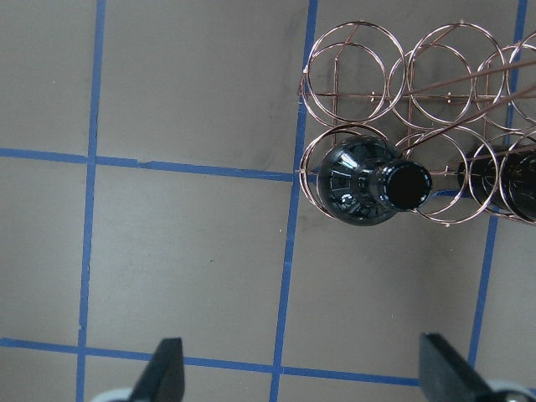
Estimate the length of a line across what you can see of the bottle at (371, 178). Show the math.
Real size ≈ 6.7 cm
Opposite edges: (353, 137), (388, 217)
Size in the image = sqrt((388 - 353)^2 + (217 - 137)^2) = 87 px
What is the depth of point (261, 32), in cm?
44.3
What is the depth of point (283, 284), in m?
0.470
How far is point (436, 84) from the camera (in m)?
0.443
